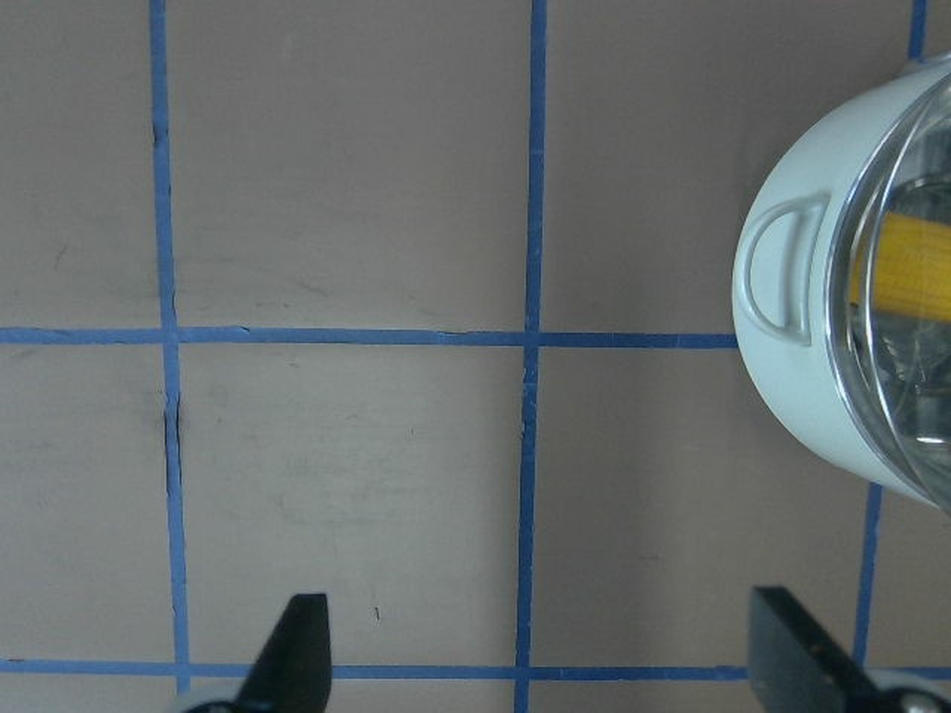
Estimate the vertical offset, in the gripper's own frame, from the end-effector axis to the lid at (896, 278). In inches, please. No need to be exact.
up by 3 inches

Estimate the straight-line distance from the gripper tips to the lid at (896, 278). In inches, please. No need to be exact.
12 inches

